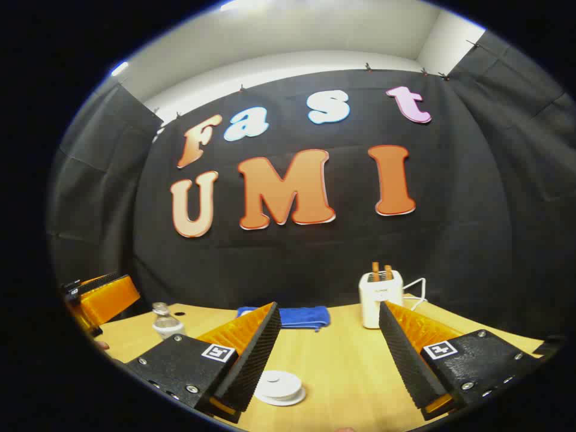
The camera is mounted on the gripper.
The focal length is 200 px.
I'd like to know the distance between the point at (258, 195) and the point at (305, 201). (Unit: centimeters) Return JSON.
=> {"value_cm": 19.3}
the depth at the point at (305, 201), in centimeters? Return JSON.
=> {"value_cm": 71.6}
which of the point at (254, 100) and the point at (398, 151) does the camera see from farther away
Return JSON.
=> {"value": "point at (254, 100)"}
